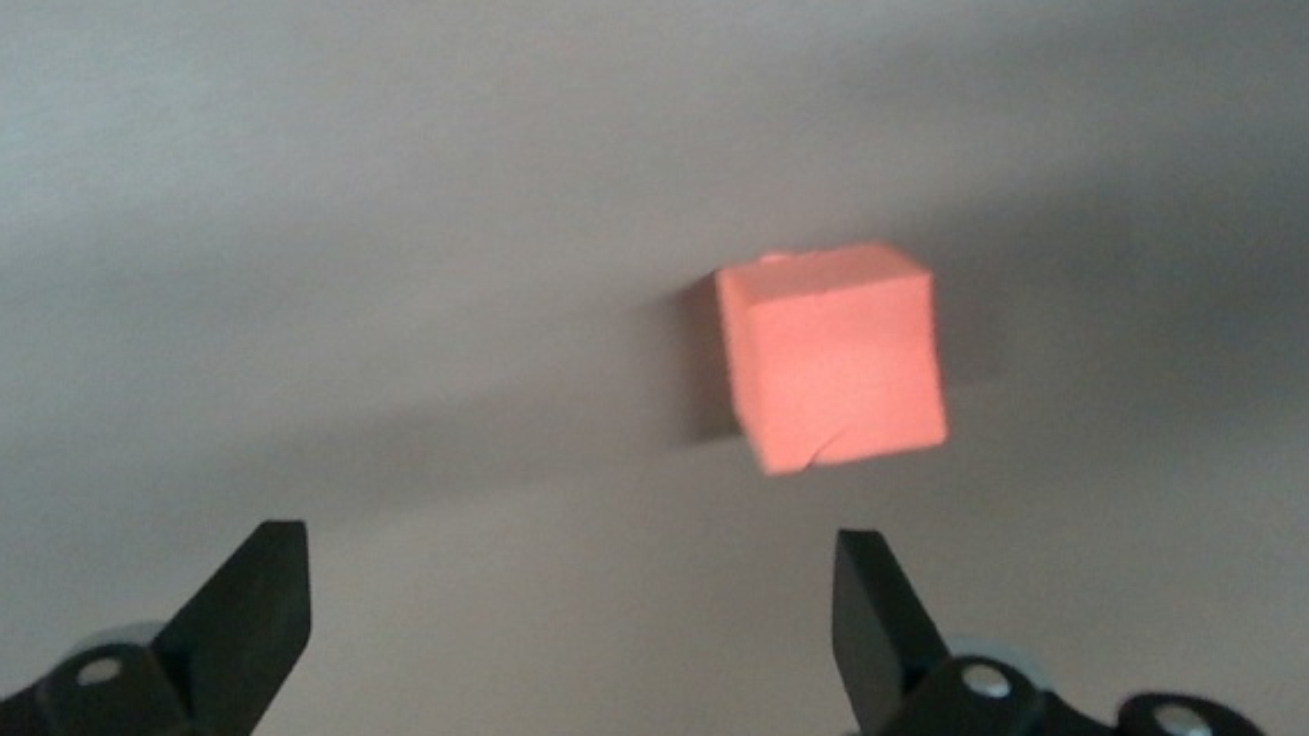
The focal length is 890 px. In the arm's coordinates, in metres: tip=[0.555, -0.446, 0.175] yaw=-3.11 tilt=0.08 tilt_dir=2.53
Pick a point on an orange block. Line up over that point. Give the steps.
Orange block: pixel (831, 357)
Where the gripper would land: (570, 339)
Error right in the picture: about 0.085 m
Error up in the picture: about 0.005 m (measured parallel to the ground, though from here the point appears below the landing spot)
Picture right, in the arm's axes = (cos(yaw), sin(yaw)) = (cos(-3.11), sin(-3.11)) = (-1.000, -0.032)
Picture up, in the arm's axes = (-sin(yaw), cos(yaw)) = (0.032, -1.000)
Move = error right * picture right + error up * picture up = 0.085 * (-1.000, -0.032) + 0.005 * (0.032, -1.000) = (-0.085, -0.008) m
Goal = tip + move = (0.555, -0.446) + (-0.085, -0.008) = (0.470, -0.454) m
Distance to move = sqrt((-0.085)^2 + (-0.008)^2) = 0.085 m
Lined up already (within 0.02 m)? 0.085 >= 0.02, so no
